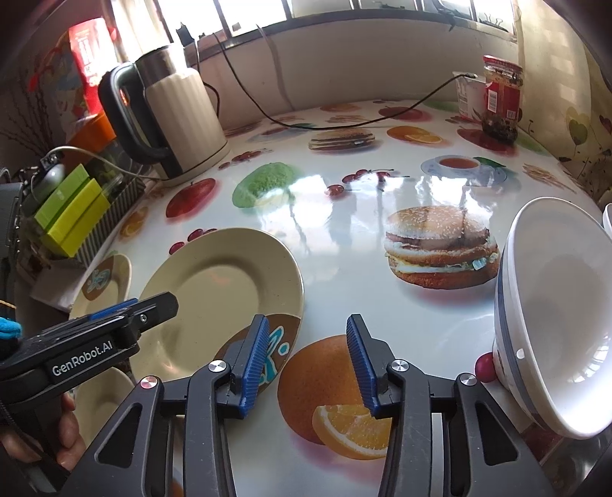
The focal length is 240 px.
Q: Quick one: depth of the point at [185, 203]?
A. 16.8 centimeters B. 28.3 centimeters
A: B
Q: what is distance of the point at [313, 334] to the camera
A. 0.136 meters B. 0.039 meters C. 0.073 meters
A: A
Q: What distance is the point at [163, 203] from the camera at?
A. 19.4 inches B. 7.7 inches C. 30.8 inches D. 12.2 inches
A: D
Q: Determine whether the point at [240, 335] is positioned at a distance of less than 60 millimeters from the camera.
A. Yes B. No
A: B
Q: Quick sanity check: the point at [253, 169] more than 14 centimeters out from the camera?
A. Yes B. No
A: A
